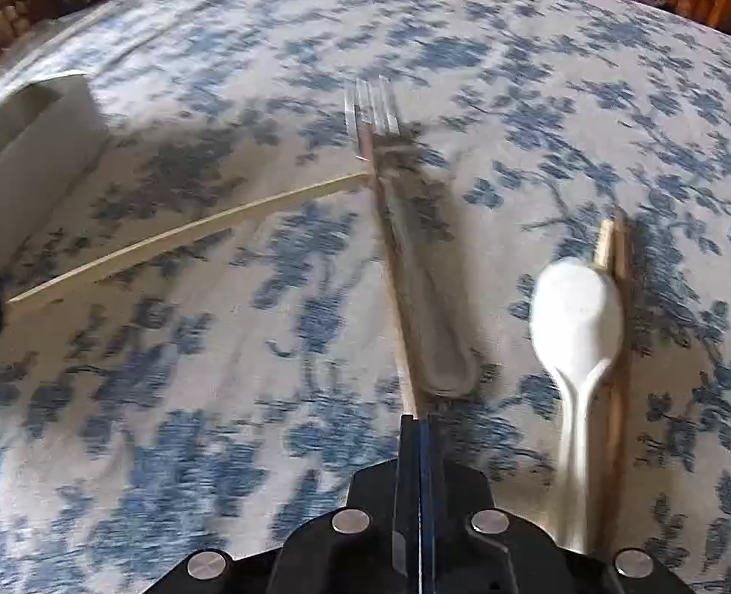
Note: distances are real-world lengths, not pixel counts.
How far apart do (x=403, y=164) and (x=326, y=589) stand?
7.37 inches

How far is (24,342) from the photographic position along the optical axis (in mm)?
175

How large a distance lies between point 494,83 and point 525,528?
0.851 feet

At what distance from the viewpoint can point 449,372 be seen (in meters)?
0.145

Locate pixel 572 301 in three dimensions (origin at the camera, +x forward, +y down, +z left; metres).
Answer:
(0.138, 0.001, -0.066)

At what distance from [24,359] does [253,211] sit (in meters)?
0.131

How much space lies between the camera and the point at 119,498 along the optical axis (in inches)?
5.11

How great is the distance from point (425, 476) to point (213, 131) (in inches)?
9.27

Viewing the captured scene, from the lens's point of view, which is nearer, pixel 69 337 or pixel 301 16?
pixel 69 337

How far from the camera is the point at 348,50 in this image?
0.990 feet

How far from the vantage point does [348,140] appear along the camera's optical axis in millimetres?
229

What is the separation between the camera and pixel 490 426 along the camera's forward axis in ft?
0.438

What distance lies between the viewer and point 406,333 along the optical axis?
15.5 cm

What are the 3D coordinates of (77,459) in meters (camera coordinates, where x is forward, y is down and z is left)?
(0.139, 0.058, 0.109)

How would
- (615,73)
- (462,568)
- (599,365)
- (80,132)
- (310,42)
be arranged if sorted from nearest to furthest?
(462,568) < (599,365) < (80,132) < (615,73) < (310,42)

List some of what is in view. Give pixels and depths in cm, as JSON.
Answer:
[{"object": "brown chopstick", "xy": [391, 292], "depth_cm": 16.5}, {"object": "metal fork", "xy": [414, 263], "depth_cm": 17.4}, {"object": "white spoon", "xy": [578, 352], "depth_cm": 12.5}]

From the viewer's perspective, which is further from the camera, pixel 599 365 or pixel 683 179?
pixel 683 179

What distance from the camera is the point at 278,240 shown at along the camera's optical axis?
19.0cm
